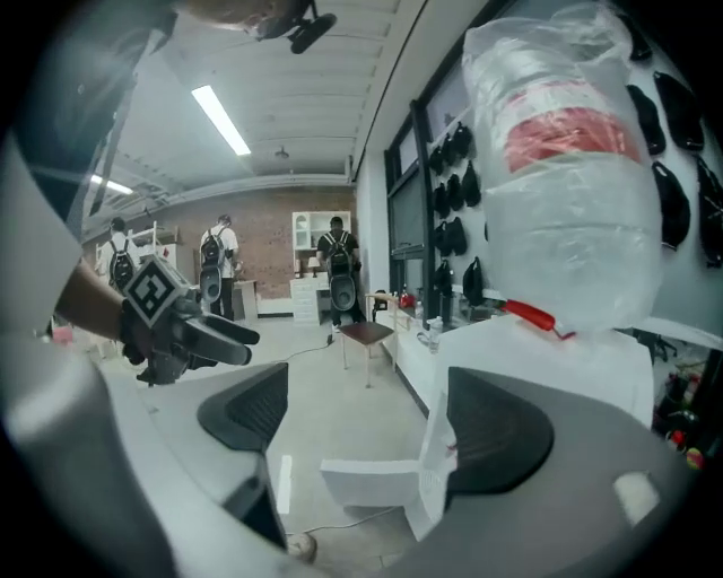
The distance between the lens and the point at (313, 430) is 84 centimetres.
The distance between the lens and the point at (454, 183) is 100 centimetres.
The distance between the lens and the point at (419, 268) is 183 centimetres.
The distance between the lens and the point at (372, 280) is 227 centimetres.
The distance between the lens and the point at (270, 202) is 280 centimetres.
